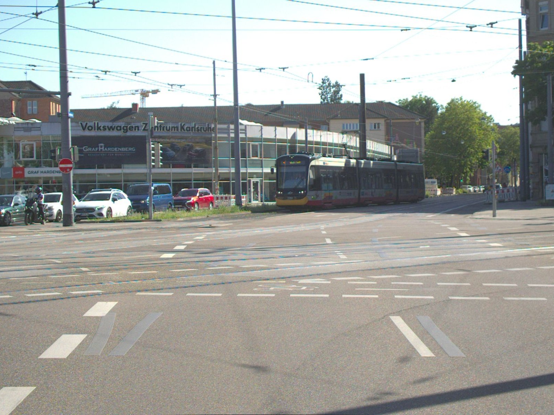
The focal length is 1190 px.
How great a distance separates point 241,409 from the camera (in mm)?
8489

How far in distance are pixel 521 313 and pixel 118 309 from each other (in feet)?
16.1

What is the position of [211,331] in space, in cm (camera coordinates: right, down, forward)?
(-69, 131, 1255)

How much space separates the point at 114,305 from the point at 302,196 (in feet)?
183

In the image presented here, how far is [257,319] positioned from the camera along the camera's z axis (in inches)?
535

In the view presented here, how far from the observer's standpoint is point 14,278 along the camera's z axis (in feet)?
64.5

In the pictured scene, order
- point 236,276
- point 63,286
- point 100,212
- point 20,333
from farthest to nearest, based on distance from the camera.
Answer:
point 100,212
point 236,276
point 63,286
point 20,333

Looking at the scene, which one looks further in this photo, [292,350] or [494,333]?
[494,333]

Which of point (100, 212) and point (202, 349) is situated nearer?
point (202, 349)

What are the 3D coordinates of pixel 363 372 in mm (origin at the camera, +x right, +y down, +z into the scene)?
(740, 1404, 10158)

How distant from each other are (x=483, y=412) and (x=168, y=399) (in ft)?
7.56

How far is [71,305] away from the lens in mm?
14881

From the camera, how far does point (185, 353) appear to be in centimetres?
1105

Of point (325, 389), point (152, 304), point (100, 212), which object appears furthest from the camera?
point (100, 212)

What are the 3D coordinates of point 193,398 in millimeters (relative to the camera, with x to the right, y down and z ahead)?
(-620, 1414, 8814)

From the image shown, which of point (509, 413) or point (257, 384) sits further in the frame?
point (257, 384)

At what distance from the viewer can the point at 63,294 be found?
16.4 meters

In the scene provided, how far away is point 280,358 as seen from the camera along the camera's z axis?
10.8 metres

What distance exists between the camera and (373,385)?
31.4 feet

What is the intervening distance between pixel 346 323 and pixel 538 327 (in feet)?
6.88

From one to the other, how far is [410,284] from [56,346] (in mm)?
7541

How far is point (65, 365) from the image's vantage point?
10423 millimetres

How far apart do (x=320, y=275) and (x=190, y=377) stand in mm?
9506
